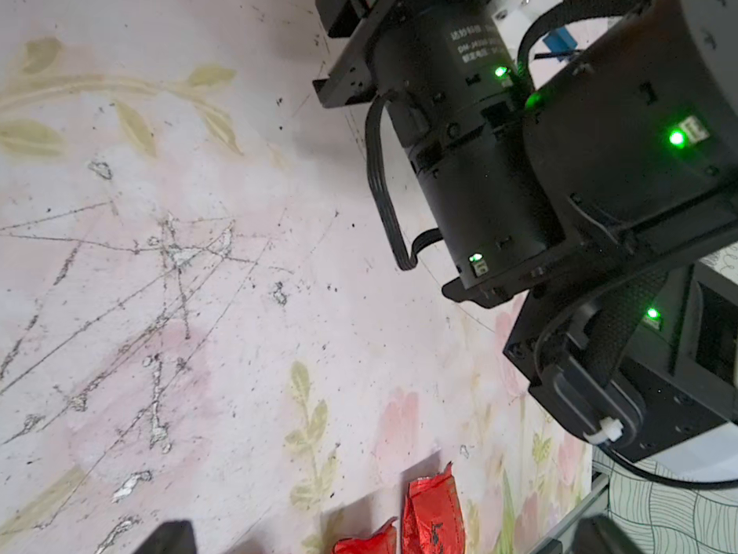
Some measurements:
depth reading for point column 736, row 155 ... 5.2 inches
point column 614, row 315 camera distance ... 7.4 inches
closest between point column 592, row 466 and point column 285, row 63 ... point column 285, row 63
